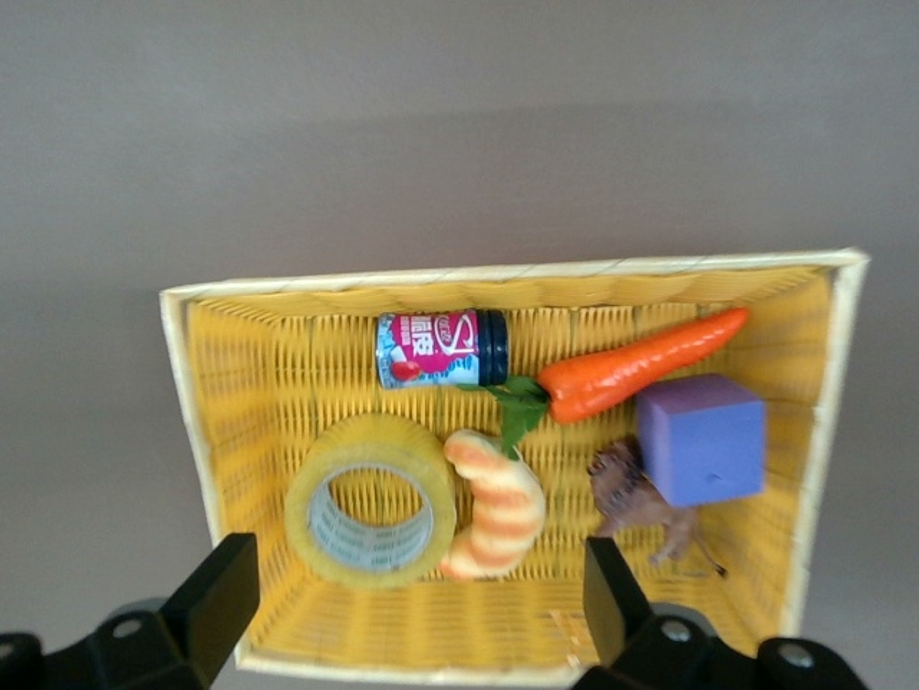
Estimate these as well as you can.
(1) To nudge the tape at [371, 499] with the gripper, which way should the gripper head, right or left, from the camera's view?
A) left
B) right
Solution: A)
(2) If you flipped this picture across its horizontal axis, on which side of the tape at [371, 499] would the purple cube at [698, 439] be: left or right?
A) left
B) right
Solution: B)
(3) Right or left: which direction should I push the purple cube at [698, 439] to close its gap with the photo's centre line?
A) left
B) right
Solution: A)
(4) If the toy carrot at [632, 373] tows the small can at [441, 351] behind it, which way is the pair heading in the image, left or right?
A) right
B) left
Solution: A)
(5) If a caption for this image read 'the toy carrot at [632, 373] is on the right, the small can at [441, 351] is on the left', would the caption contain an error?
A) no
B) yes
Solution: A)
